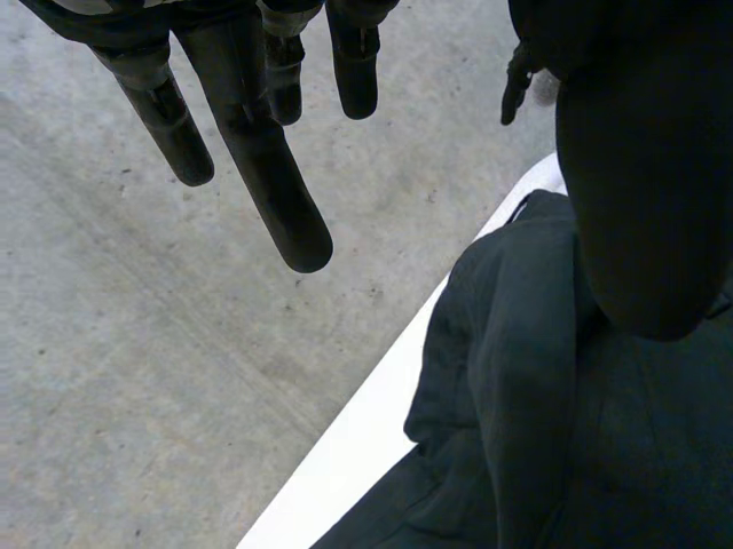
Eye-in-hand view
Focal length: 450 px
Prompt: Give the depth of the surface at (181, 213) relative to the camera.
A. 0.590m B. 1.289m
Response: A

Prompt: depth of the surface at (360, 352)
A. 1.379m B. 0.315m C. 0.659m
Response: C

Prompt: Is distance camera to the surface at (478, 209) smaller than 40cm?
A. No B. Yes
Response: A

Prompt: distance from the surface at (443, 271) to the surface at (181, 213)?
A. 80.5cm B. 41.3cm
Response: B

